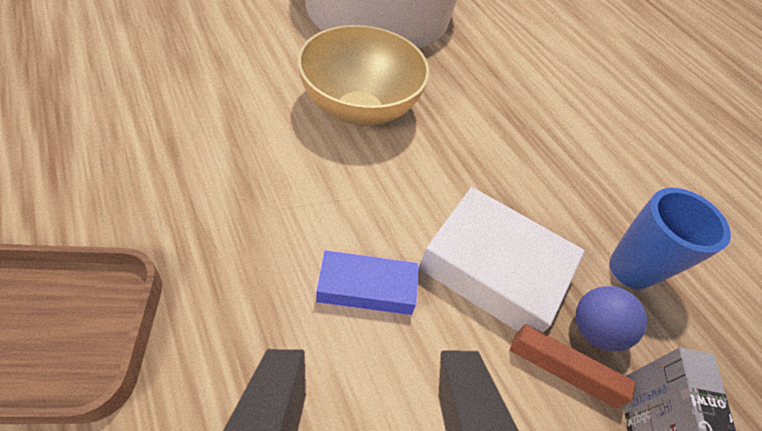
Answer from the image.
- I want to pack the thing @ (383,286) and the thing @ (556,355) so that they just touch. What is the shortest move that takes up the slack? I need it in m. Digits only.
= 0.064
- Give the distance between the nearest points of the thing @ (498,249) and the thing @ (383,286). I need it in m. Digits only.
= 0.005
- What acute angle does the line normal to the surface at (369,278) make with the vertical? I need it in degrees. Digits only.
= 0
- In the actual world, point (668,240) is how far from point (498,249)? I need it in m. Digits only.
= 0.098
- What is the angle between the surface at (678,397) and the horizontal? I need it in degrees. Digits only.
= 90
